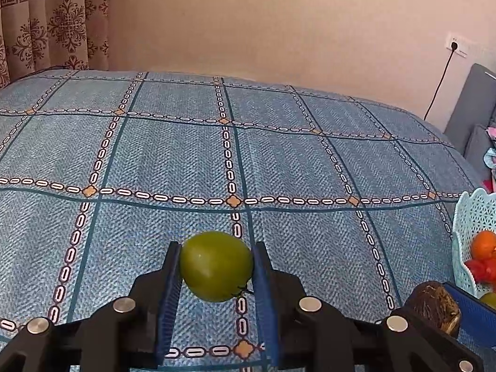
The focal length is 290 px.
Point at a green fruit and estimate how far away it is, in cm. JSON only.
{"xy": [213, 261], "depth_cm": 10.5}
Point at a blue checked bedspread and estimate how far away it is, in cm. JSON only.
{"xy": [59, 191], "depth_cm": 22.6}
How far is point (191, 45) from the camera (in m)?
1.000
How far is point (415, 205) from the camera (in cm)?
27.3
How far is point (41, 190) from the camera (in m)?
0.221
